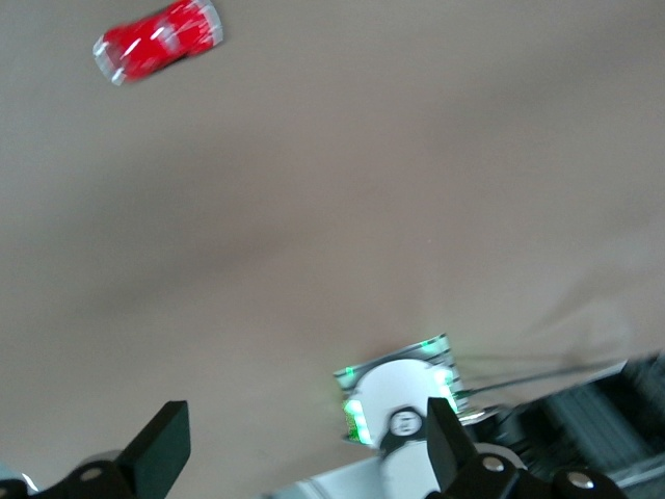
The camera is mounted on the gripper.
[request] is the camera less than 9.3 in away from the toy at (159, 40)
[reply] No.
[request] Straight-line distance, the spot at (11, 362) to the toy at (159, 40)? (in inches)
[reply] 19.6 in.
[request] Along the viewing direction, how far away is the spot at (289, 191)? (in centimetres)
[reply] 49.6 cm.
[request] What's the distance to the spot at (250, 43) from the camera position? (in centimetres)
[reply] 41.0 cm.
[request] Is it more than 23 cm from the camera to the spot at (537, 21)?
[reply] Yes.
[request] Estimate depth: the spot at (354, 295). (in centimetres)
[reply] 59.0 cm.
